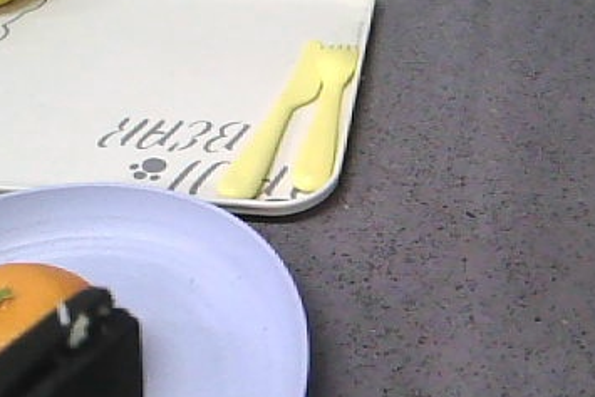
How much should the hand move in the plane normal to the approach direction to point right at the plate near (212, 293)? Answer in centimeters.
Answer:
Left 8.4 cm, down 14.0 cm
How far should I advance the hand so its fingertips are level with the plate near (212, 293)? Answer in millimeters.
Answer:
Approx. 229 mm
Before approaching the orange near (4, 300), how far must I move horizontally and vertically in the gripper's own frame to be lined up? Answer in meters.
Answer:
Left 0.147 m, down 0.104 m
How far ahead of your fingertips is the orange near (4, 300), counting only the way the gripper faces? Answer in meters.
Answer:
Approx. 0.169 m
